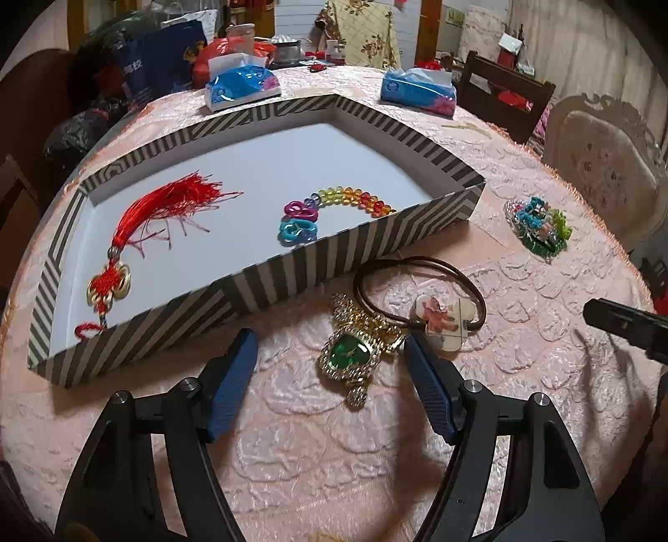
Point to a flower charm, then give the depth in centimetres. (438, 319), 12.4 cm
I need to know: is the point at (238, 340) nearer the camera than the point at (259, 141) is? Yes
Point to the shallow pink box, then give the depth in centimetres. The camera can't see the shallow pink box from here.
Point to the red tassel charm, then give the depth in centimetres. (138, 233), 16.5 cm
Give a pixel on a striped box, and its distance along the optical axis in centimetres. (266, 278), 11.1 cm
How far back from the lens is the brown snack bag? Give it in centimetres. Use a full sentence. I can't answer that: there isn't a brown snack bag in the photo.
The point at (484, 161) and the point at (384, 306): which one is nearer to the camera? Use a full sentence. Measured from the camera, the closer of the point at (484, 161) and the point at (384, 306) is the point at (384, 306).
